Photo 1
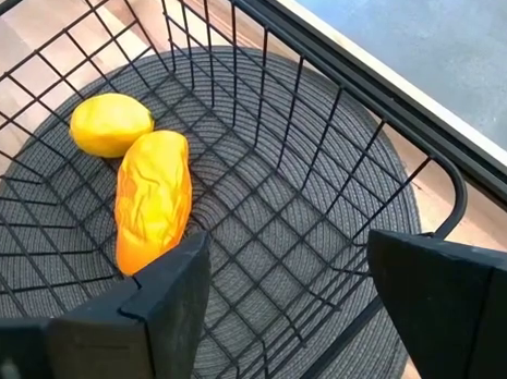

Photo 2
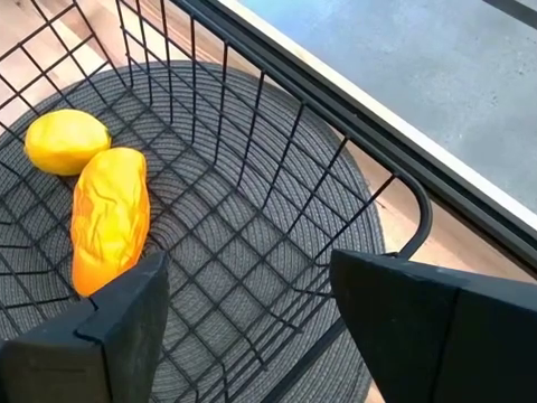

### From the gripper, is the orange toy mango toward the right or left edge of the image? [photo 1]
left

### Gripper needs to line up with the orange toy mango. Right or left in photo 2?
left

